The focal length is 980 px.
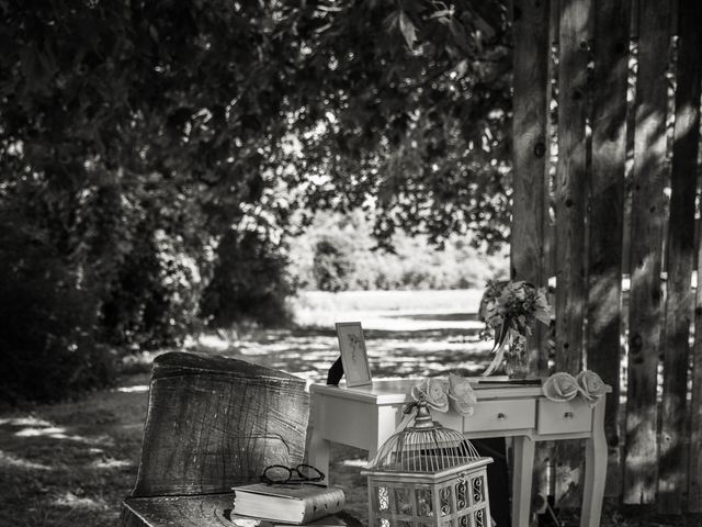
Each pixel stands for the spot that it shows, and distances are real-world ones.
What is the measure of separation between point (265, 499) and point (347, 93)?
6.34m

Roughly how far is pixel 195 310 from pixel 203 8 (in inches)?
286

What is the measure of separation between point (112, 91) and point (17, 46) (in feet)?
8.25

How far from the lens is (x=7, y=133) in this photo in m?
8.42

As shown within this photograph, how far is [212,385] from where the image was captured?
13.2 ft

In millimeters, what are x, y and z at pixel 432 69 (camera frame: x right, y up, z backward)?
(761, 1804, -9141)

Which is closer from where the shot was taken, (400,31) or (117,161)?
(400,31)

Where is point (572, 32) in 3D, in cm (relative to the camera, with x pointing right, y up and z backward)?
(122, 127, -541)

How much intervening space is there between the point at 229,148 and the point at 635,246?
4.00 m

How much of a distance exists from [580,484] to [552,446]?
26 centimetres

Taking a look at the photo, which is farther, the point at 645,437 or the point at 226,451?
the point at 645,437

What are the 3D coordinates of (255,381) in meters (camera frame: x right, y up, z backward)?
(-0.40, -0.49, -4.07)

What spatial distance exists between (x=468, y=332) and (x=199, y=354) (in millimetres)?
15413

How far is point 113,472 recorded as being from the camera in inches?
286

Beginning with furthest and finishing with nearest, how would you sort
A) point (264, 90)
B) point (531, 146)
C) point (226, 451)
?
point (264, 90)
point (531, 146)
point (226, 451)

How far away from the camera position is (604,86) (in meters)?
5.43

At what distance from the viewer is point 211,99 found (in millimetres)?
8273

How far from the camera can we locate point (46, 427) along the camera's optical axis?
9023mm

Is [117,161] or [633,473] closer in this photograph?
[633,473]

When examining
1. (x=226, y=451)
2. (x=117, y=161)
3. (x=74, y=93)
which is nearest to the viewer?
(x=226, y=451)

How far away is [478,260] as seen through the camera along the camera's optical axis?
3259cm

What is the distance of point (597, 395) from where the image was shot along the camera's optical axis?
178 inches

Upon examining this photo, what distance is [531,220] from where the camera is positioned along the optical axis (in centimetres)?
531
